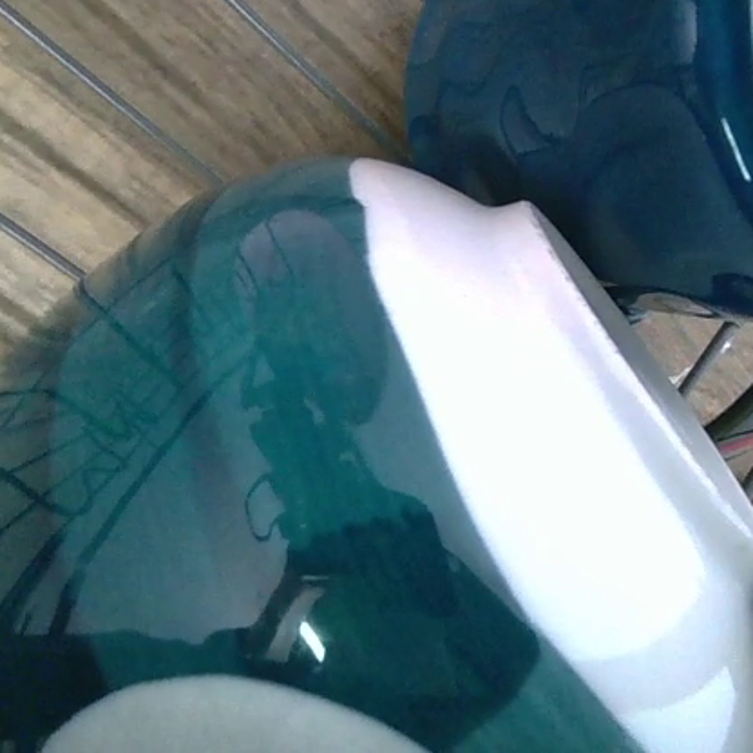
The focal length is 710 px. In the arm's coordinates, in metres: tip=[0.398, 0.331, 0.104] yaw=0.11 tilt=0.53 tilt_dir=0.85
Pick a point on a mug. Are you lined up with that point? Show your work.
Mug: pixel (735, 82)
Going straight down, the gripper lands at: (427, 573)
Offset right in the picture: about 0.027 m
Offset up in the picture: about 0.062 m
Picture right, in the arm's axes = (cos(yaw), sin(yaw)) = (cos(0.11), sin(0.11)) = (0.994, 0.110)
Picture up, in the arm's axes = (-sin(yaw), cos(yaw)) = (-0.110, 0.994)
Move = offset right * picture right + offset up * picture up = 0.027 * (0.994, 0.110) + 0.062 * (-0.110, 0.994) = (0.020, 0.065) m
New position = tip + move = (0.398, 0.331) + (0.020, 0.065) = (0.418, 0.396) m
Length of the move = sqrt(0.020^2 + 0.065^2) = 0.068 m
Lined up (within 0.02 m)? 0.068 >= 0.02, so no
